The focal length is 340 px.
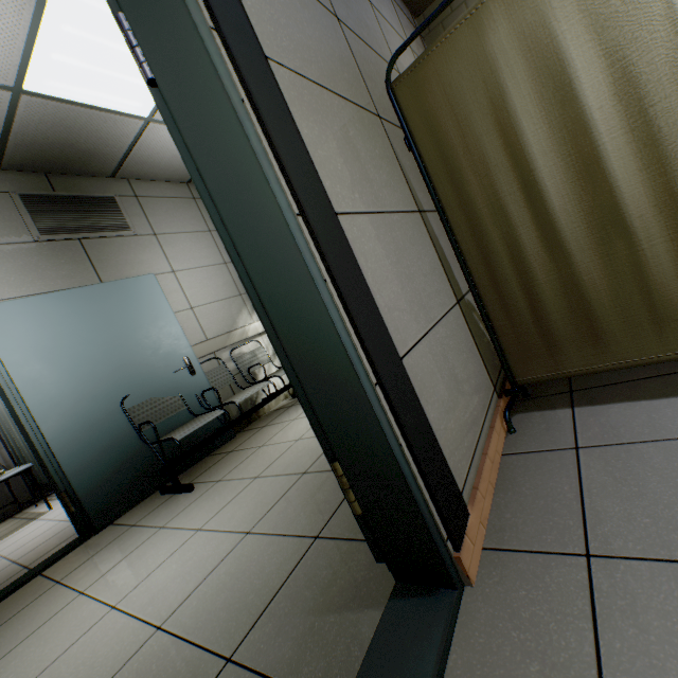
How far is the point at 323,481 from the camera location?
1.95 meters

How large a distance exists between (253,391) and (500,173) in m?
2.93

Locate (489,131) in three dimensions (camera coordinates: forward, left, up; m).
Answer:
(1.38, -0.62, 0.84)

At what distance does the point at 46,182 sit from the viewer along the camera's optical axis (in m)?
3.36

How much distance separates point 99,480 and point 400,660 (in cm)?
304

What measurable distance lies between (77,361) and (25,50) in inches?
89.2

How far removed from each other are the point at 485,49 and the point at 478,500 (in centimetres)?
167

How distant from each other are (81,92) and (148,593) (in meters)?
3.57

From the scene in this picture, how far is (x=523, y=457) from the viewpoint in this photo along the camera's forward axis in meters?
1.38

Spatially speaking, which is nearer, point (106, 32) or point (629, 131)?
point (629, 131)

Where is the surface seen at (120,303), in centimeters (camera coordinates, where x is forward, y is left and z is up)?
(337, 218, 35)

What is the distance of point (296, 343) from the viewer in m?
0.95

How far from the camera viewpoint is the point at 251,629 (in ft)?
3.79

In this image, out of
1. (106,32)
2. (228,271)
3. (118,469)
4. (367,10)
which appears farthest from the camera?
(228,271)

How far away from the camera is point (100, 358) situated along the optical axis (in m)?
3.12

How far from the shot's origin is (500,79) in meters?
1.29

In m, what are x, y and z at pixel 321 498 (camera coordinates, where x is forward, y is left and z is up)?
(1.78, 0.09, -0.84)

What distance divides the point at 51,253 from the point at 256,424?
2690mm

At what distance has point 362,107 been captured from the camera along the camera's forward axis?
1.50m

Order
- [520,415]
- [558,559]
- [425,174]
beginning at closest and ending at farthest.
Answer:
1. [558,559]
2. [425,174]
3. [520,415]

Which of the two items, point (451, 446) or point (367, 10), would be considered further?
point (367, 10)

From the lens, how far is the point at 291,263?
87 centimetres
